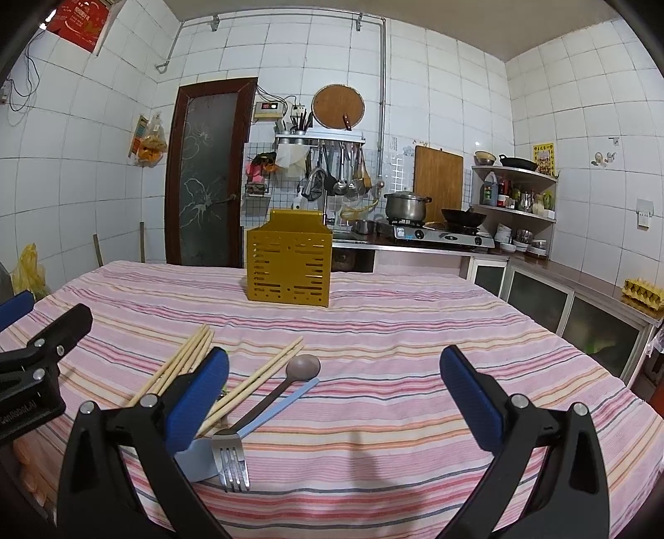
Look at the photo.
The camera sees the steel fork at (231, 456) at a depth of thirteen centimetres.
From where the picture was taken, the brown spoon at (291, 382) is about twenty-five centimetres away.
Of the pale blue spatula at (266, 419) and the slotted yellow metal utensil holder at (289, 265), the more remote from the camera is the slotted yellow metal utensil holder.
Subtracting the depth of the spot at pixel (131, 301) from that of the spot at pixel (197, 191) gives one hundred twenty-four centimetres.
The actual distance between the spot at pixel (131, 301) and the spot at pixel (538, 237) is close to two hundred thirty-six centimetres.
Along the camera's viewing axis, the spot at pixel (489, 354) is twenty-nine centimetres out.
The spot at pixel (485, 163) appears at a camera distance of one hundred sixty-five centimetres.
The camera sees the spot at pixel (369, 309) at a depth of forty-four centimetres.
